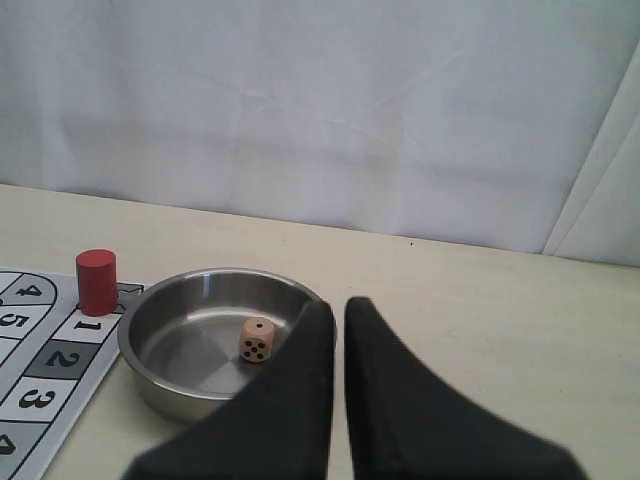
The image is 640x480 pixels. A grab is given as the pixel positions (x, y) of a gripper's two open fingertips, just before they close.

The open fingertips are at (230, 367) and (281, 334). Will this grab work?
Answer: Yes

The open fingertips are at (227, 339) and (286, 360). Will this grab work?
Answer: Yes

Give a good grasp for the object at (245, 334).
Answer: [[227, 347], [283, 350]]

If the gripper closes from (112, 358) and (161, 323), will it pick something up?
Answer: No

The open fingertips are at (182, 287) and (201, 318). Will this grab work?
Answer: Yes

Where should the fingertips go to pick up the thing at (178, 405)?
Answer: [[109, 332], [178, 331]]

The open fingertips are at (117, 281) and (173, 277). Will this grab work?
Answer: No

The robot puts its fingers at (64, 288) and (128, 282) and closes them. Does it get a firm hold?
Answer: Yes

